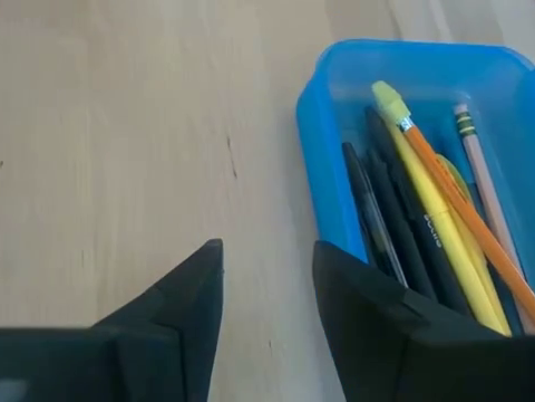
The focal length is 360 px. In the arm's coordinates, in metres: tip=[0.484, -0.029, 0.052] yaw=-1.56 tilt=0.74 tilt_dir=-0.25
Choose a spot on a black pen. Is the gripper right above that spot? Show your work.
Black pen: at (360, 183)
Where the gripper would land: (227, 286)
Error right in the picture ≈ 0.070 m
Error up in the picture ≈ 0.053 m
Picture right, in the arm's axes = (cos(yaw), sin(yaw)) = (cos(-1.56), sin(-1.56)) = (0.011, -1.000)
Picture up, in the arm's axes = (-sin(yaw), cos(yaw)) = (1.000, 0.011)
Move = error right × picture right + error up × picture up = 0.070 × (0.011, -1.000) + 0.053 × (1.000, 0.011) = (0.054, -0.069) m
Goal = tip + move = (0.484, -0.029) + (0.054, -0.069) = (0.538, -0.098) m
Distance to move = √(0.054² + (-0.069)²) = 0.088 m
Lined up (within 0.02 m)? 0.088 ≥ 0.02, so no
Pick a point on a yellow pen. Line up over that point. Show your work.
Yellow pen: at (431, 200)
Where the gripper would land: (227, 286)
Error right in the picture ≈ 0.110 m
Error up in the picture ≈ 0.047 m
Picture right, in the arm's axes = (cos(yaw), sin(yaw)) = (cos(-1.56), sin(-1.56)) = (0.011, -1.000)
Picture up, in the arm's axes = (-sin(yaw), cos(yaw)) = (1.000, 0.011)
Move = error right × picture right + error up × picture up = 0.110 × (0.011, -1.000) + 0.047 × (1.000, 0.011) = (0.048, -0.109) m
Goal = tip + move = (0.484, -0.029) + (0.048, -0.109) = (0.532, -0.138) m
Distance to move = √(0.048² + (-0.109)²) = 0.119 m
Lined up already (within 0.02 m)? 0.119 ≥ 0.02, so no
